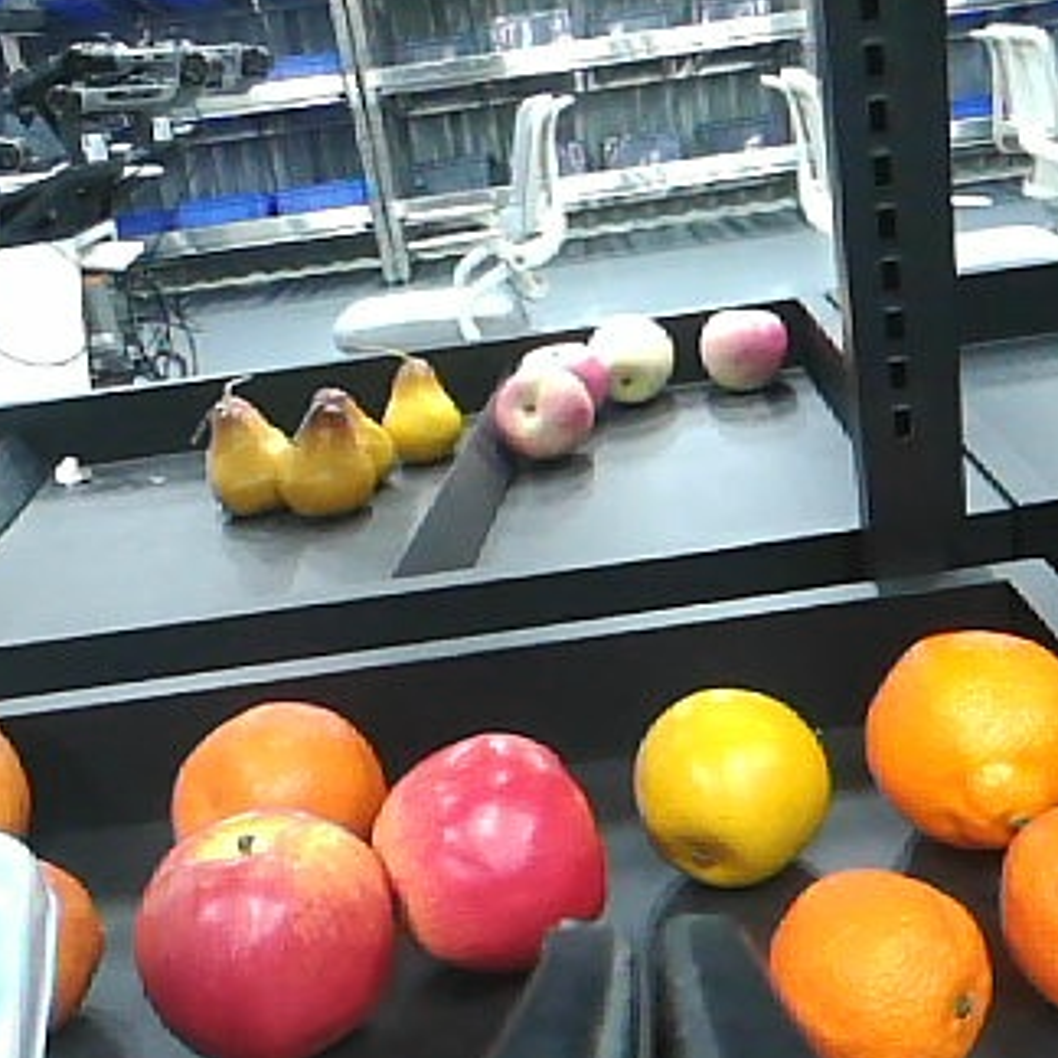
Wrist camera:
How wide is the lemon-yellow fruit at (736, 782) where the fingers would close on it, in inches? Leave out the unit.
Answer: 3.2
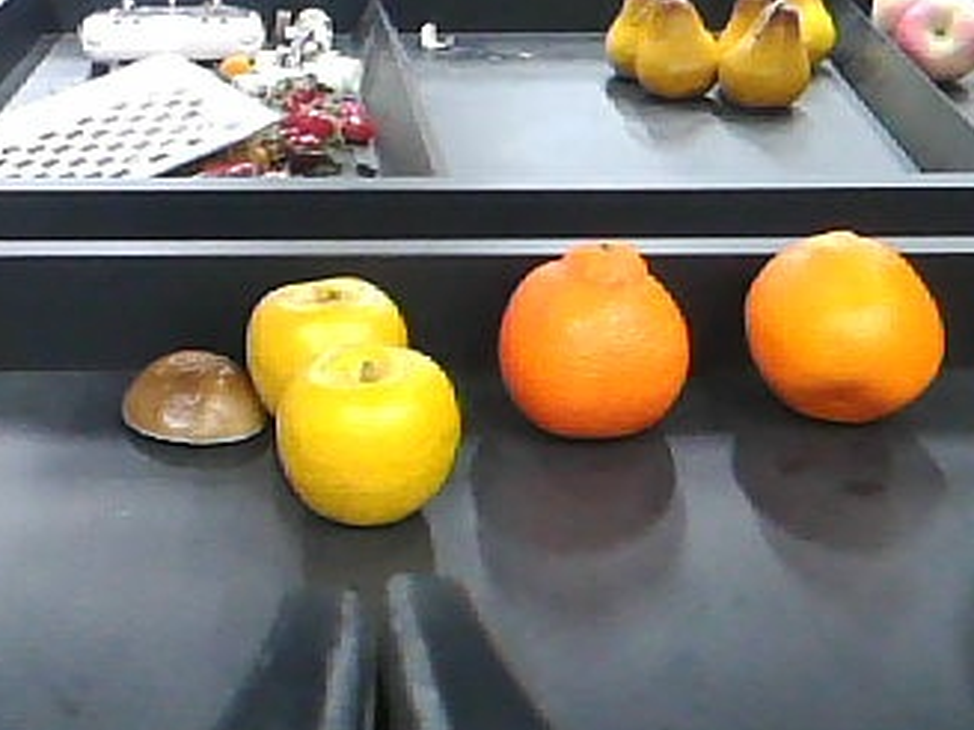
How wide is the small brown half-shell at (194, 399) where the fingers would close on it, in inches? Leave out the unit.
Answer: 2.7
